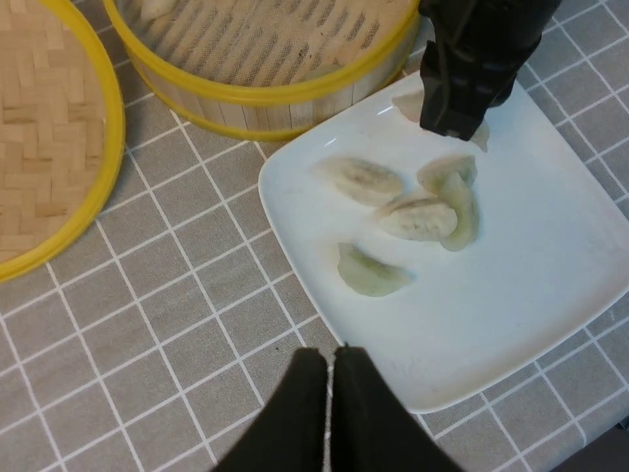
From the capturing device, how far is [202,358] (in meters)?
0.442

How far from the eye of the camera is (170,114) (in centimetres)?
50.4

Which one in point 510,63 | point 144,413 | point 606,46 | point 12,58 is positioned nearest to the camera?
point 510,63

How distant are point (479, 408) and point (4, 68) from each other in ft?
1.478

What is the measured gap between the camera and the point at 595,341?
443 mm

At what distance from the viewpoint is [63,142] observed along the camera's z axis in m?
0.475

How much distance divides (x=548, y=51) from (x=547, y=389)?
0.292m

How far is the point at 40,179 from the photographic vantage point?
0.473m

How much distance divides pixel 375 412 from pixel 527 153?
434mm

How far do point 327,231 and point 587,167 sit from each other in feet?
0.729

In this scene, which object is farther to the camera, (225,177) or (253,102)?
(225,177)

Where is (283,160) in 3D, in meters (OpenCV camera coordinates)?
(-0.024, -0.060, 0.465)

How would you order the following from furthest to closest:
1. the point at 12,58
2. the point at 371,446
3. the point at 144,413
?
the point at 12,58
the point at 144,413
the point at 371,446

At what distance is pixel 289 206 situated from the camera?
46.5 cm

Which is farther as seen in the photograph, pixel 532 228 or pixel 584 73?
pixel 584 73

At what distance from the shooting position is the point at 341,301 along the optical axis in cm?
44.5

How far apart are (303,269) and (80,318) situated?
17.4 centimetres

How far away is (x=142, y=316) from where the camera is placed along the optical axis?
0.452m

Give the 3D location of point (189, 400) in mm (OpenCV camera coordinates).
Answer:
(-91, 120, 432)

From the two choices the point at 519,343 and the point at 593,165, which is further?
the point at 593,165

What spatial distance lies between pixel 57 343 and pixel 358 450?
419 mm

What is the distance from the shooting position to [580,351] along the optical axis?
44.0 cm

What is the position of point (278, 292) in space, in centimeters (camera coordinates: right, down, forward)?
(-2.8, 4.3, 45.7)
